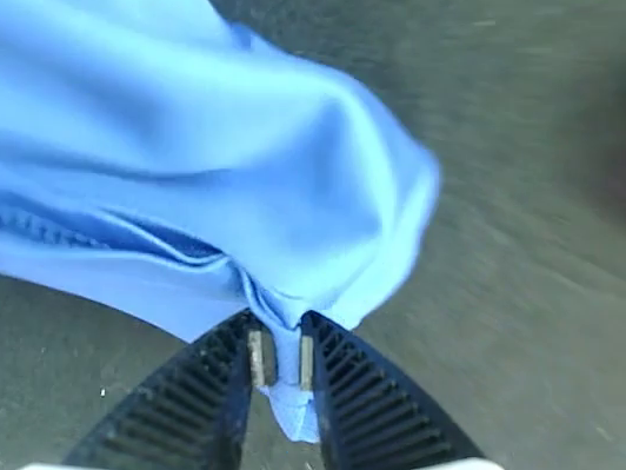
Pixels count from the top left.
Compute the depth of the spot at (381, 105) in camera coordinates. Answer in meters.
about 0.133 m

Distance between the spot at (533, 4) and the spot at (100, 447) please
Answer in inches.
about 5.2 in

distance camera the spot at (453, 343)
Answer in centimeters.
about 18.3 cm

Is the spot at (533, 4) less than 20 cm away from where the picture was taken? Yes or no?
yes

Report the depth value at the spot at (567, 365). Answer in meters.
about 0.186 m

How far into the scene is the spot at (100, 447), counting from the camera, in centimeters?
about 8.4 cm

